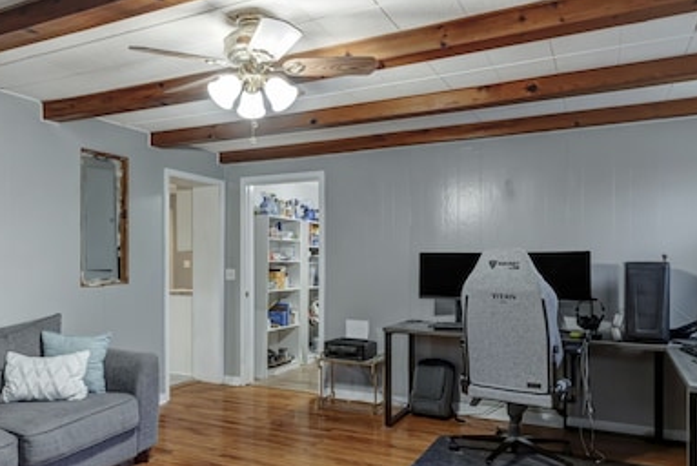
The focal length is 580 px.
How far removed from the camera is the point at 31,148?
3.86m

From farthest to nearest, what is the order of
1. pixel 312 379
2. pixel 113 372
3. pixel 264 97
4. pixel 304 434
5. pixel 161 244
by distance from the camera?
pixel 312 379 → pixel 161 244 → pixel 304 434 → pixel 113 372 → pixel 264 97

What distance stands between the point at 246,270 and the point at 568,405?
3092 millimetres

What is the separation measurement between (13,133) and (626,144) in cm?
435

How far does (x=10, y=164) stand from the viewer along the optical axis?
3.69m

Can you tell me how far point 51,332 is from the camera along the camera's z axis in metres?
3.65

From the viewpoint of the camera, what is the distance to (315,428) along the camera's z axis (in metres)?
4.34

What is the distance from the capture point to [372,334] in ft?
17.3

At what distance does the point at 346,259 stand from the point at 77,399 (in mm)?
2777

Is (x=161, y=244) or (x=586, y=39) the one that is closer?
(x=586, y=39)

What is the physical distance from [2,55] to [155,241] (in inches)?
86.1

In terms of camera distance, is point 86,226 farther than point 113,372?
Yes

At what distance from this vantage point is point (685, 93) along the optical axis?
4106 millimetres

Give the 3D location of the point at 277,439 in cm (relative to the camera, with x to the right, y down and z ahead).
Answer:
(-51, 147, 406)

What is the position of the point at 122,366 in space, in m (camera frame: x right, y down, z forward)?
(-1.41, 0.84, 3.48)

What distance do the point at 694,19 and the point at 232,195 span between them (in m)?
4.12

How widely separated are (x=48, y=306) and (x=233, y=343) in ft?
7.06

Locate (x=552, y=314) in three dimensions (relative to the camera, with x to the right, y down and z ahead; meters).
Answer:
(1.13, 0.46, 3.38)

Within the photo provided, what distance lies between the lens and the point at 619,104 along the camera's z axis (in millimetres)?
4322

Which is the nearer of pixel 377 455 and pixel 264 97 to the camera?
pixel 264 97

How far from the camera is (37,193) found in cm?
387

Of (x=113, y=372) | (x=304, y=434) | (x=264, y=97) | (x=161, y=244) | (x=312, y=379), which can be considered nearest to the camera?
(x=264, y=97)

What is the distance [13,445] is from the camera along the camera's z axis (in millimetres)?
2611
